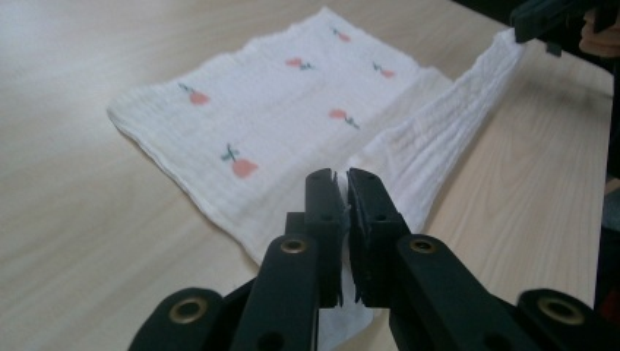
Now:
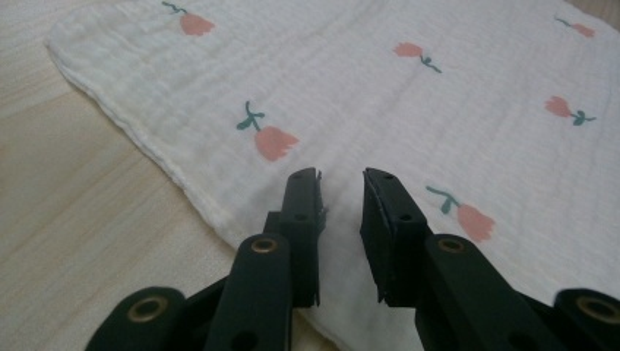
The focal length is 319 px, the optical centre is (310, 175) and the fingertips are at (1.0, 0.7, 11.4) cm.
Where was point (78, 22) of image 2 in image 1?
[128, 97]
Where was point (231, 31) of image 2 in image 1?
[221, 102]
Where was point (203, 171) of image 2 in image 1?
[200, 184]
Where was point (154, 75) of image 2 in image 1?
[172, 128]
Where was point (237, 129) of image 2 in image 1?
[221, 160]
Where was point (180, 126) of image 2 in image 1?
[187, 157]
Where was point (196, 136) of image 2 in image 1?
[196, 163]
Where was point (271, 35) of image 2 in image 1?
[246, 105]
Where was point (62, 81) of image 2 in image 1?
[116, 131]
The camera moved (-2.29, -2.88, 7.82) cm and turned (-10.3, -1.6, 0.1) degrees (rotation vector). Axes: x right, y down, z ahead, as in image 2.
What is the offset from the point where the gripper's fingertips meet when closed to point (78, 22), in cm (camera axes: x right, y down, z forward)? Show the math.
Same point in image 1: (128, 97)
Lens distortion: small
Without the rotation = (128, 97) rotated by (10.3, 1.6, -0.1) degrees = (129, 35)
Parallax in x = 129 - 78 = 51 px
Pixels from centre = 129 - 310 = -181 px
Depth = (focal length × move right - pixels from centre × move ahead) / parallax = (319 × (-2.29) - (-181) × 7.82) / 51 = (-730.51 - (-1415.42)) / 51 = 684.91 / 51 = 13.4 cm
Right of the camera = (x - centre x) × depth / focal length = (78 - 310) × 13.4 / 319 = -9.7 cm
Down from the camera = (y - centre y) × depth / focal length = (22 - 175) × 13.4 / 319 = -6.4 cm
From the fingertips = (right, down, depth) - fingertips = (-9.7, -6.4, 13.4) - (1.0, 0.7, 11.4) = (-10.7, -7.1, 2.0) cm
Between the fingers? no
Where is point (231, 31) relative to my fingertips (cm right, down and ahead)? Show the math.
Same point in image 1: (221, 102)
Lens distortion: small
Without the rotation = (221, 102) rotated by (10.3, 1.6, -0.1) degrees = (225, 39)
Parallax in y = 39 - 31 = 8 px, too small to triangulate
Depth by eye ≈ 15.9 cm
Right of the camera = (x - centre x) × depth / focal length = (231 - 310) × 15.9 / 319 = -3.9 cm
Down from the camera = (y - centre y) × depth / focal length = (31 - 175) × 15.9 / 319 = -7.2 cm
From the fingertips = (right, down, depth) - fingertips = (-3.9, -7.2, 15.9) - (1.0, 0.7, 11.4) = (-4.9, -7.9, 4.5) cm
Between the fingers? no
